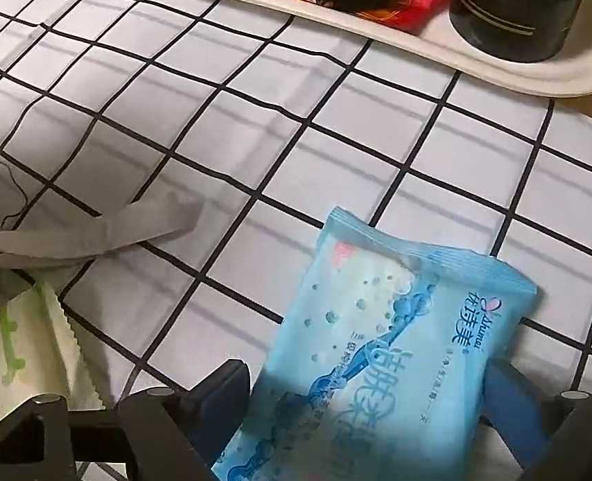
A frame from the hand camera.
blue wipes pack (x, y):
376,360
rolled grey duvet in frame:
No.
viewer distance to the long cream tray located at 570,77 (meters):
0.211
